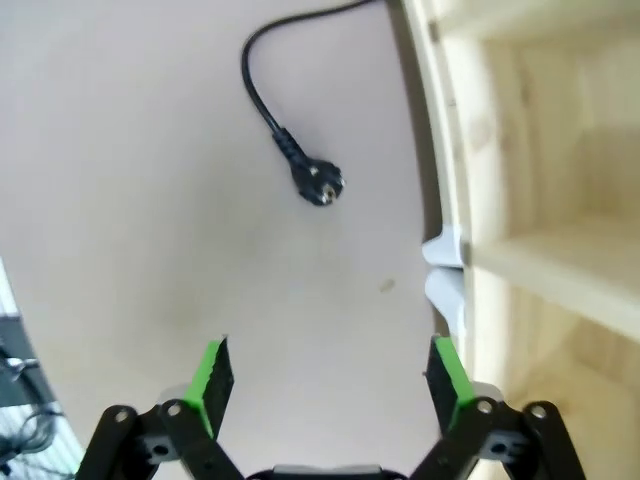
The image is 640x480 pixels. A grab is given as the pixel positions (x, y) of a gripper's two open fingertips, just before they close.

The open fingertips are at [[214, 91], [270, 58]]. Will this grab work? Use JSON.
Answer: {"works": false, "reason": "slips"}

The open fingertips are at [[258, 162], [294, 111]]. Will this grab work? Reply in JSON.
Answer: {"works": true}

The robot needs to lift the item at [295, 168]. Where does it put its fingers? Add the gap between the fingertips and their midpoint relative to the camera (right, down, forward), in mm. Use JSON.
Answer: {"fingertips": [[254, 132], [291, 116]], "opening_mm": 33, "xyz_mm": [-39, -101, 282]}

